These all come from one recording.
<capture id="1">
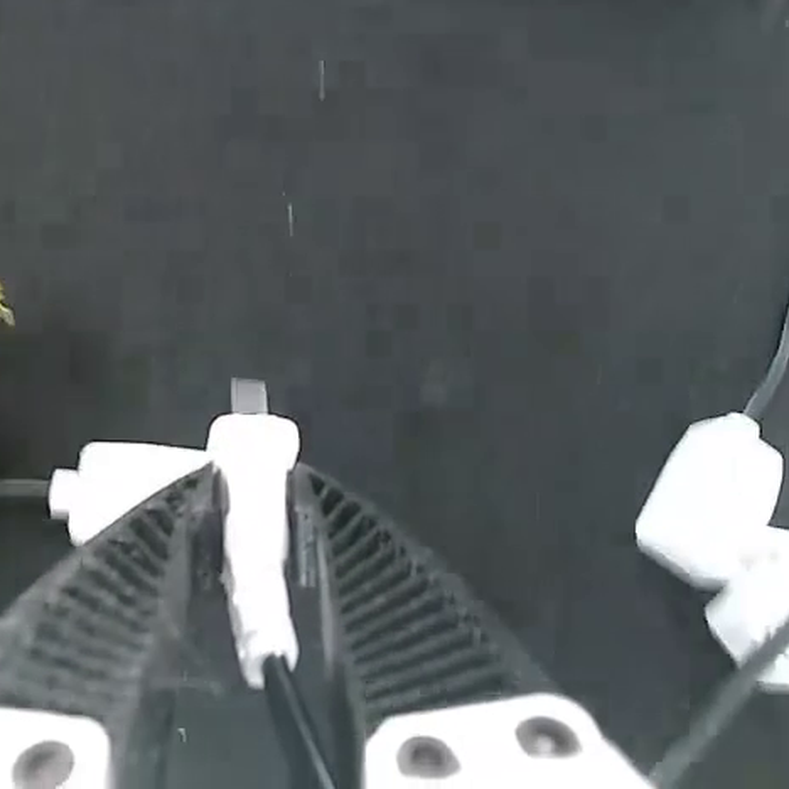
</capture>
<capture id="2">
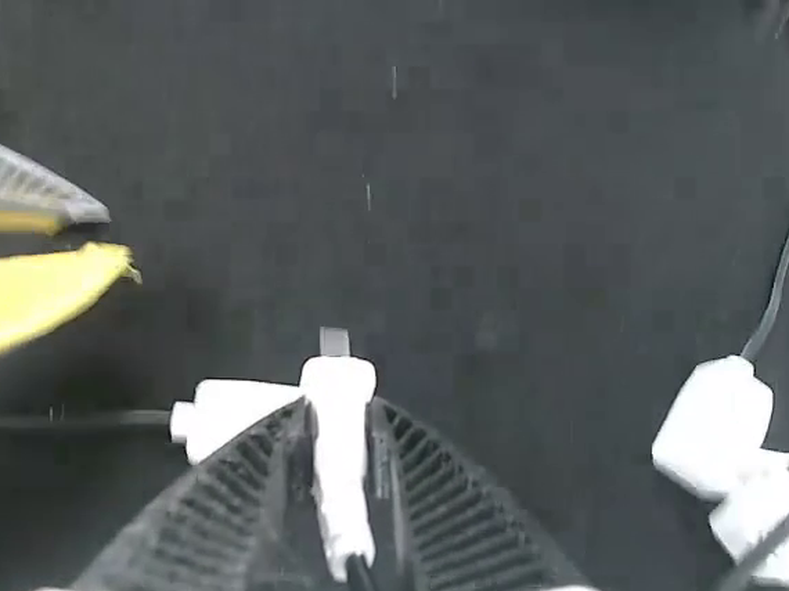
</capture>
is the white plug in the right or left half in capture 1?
Right

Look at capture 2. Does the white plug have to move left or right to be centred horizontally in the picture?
Left

